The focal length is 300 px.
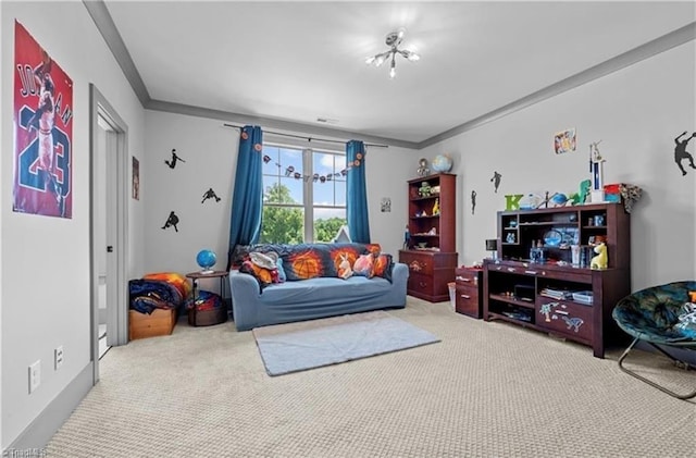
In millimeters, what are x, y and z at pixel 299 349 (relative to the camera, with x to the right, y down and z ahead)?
(-421, 1050, 2650)

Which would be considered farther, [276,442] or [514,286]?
[514,286]

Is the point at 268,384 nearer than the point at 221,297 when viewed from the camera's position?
Yes

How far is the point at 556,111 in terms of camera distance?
3346mm

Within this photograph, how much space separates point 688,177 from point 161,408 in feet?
13.6

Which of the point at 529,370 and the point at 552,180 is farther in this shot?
the point at 552,180

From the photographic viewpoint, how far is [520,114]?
3.74 meters

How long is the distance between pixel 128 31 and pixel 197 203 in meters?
2.00

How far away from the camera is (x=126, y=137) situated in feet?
9.26

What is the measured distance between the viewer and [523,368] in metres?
2.30

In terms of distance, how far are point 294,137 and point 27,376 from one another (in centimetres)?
377

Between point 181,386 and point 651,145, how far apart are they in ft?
13.8

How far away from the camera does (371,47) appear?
2.60 meters

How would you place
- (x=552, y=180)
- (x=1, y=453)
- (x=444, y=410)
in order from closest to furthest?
(x=1, y=453)
(x=444, y=410)
(x=552, y=180)

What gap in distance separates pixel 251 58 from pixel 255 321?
2578 mm

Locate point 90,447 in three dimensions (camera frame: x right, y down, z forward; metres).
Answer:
(-1.25, 1.06, 1.48)

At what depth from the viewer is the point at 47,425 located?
1.51 m

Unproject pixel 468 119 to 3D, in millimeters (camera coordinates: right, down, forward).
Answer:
(1702, -1556, 4316)

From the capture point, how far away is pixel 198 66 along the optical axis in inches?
114

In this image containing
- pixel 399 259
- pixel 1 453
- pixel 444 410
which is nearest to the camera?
pixel 1 453

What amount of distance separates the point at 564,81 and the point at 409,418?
356cm

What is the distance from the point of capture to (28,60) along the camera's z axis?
1.37 metres

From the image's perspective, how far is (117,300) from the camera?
9.14 feet
